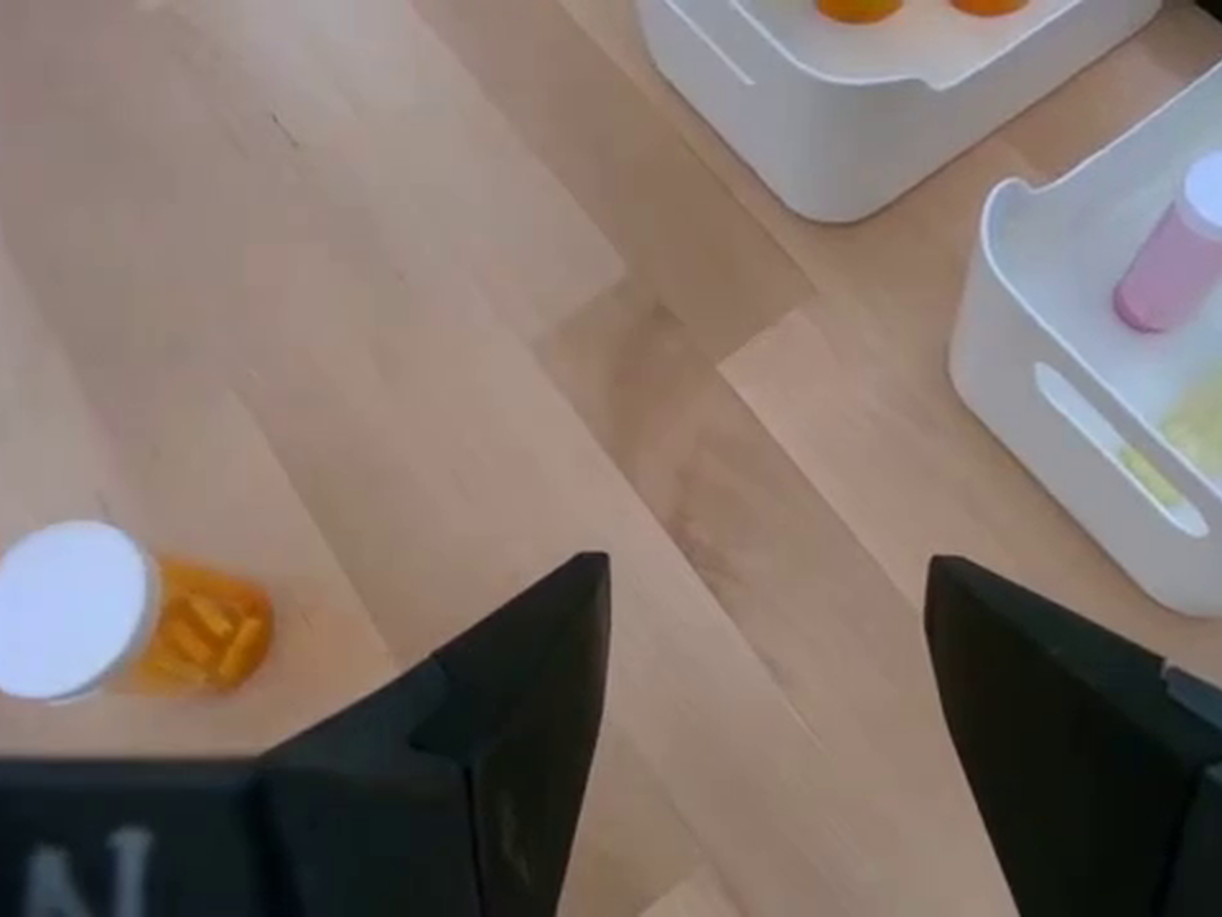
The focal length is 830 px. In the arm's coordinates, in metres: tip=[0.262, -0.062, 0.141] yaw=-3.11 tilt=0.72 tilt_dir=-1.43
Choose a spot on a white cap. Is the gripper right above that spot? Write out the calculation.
White cap: pixel (64, 620)
Where the gripper would land: (780, 693)
Error right in the picture ≈ -0.180 m
Error up in the picture ≈ 0.013 m
Picture right, in the arm's axes = (cos(yaw), sin(yaw)) = (cos(-3.11), sin(-3.11)) = (-1.000, -0.032)
Picture up, in the arm's axes = (-sin(yaw), cos(yaw)) = (0.032, -1.000)
Move = error right × picture right + error up × picture up = -0.180 × (-1.000, -0.032) + 0.013 × (0.032, -1.000) = (0.180, -0.007) m
Target = tip + move = (0.262, -0.062) + (0.180, -0.007) = (0.442, -0.069) m
Length of the move = √(0.180² + (-0.007)²) = 0.180 m
Lined up (within 0.02 m)? 0.180 ≥ 0.02, so no
